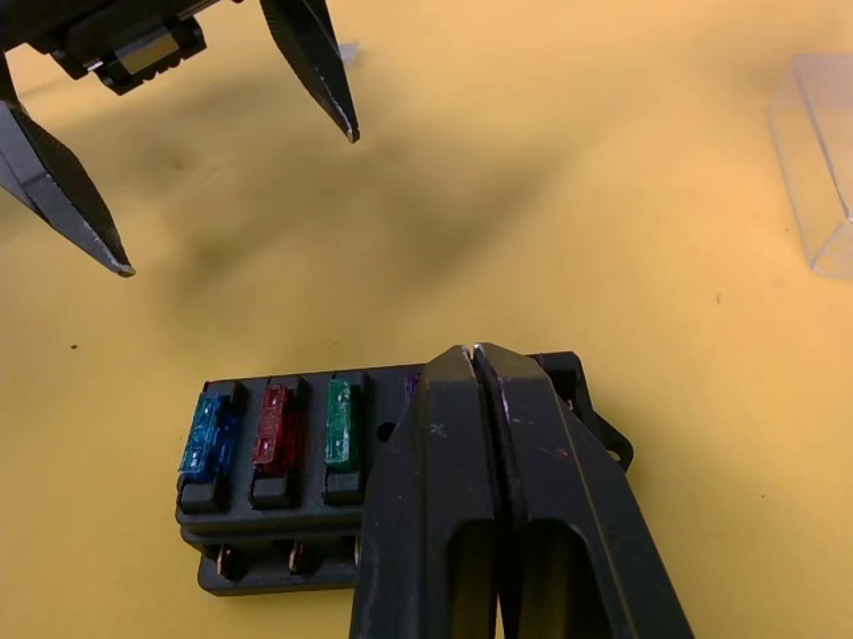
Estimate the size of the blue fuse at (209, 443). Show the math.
Real size ≈ 2.0 cm
Opposite edges: (199, 480), (223, 396)
Size in pixels = √((223 − 199)² + (480 − 396)²) = 87 px
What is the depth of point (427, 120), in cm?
22.1
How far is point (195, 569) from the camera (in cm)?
12.4
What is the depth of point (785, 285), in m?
0.16
